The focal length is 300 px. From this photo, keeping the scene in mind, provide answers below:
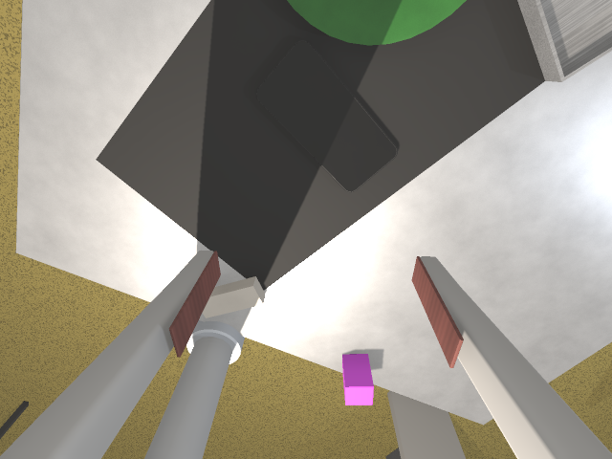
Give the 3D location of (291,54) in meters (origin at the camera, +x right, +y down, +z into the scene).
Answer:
(-0.014, -0.171, 0.289)

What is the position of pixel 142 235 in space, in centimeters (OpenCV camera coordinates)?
(-22.4, 0.9, 40.7)

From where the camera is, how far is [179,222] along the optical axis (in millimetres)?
395

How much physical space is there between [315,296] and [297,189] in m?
0.176

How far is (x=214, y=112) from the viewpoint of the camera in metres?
0.325

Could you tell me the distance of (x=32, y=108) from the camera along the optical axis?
1.082 feet

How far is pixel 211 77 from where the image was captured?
309mm

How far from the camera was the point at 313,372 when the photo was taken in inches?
79.42

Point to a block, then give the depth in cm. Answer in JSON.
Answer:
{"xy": [234, 297], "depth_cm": 42.8}

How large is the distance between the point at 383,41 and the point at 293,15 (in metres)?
0.089

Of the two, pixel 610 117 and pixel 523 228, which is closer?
pixel 610 117

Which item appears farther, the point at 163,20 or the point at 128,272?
the point at 128,272

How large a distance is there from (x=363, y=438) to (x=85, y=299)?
2289mm

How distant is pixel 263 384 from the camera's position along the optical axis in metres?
2.104

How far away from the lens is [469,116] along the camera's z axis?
1.044 ft

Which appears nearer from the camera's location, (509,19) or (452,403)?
(509,19)

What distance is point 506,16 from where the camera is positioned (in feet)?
0.903

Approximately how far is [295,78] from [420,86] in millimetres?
129
